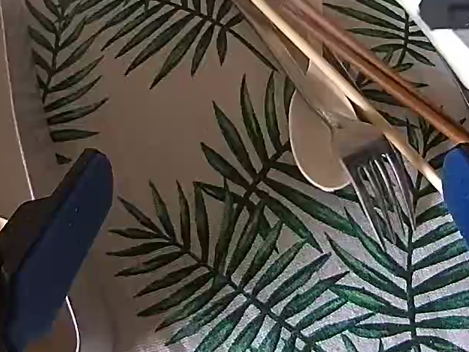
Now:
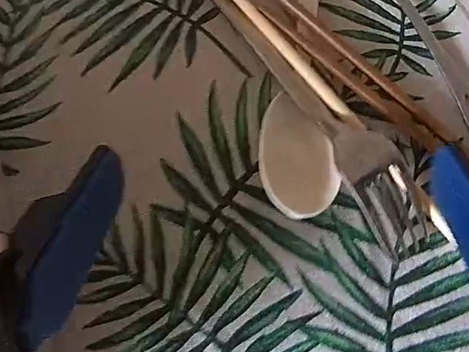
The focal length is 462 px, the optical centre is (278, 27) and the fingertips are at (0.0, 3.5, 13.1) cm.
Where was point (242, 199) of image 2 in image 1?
[274, 175]
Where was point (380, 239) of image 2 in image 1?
[397, 207]
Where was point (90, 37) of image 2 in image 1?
[130, 41]
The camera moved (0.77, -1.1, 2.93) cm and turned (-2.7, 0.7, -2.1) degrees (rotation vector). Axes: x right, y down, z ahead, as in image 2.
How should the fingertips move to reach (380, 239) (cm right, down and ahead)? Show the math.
Match in image 1: (397, 207)
Lens distortion: too large to triangulate
Depth ≈ 16.9 cm
Right of the camera ≈ 4.1 cm
Down from the camera ≈ 8.5 cm
Offset = (right, down, depth) − fingertips = (4.1, 8.5, 16.9) − (0.0, 3.5, 13.1) = (4.1, 5.0, 3.8) cm
Between the fingers? no
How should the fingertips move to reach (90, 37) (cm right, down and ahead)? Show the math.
Match in image 1: (130, 41)
Lens distortion: too large to triangulate
Depth ≈ 19.8 cm
Right of the camera ≈ -8.6 cm
Down from the camera ≈ 0.5 cm
Offset = (right, down, depth) − fingertips = (-8.6, 0.5, 19.8) − (0.0, 3.5, 13.1) = (-8.6, -3.0, 6.7) cm
Between the fingers? no
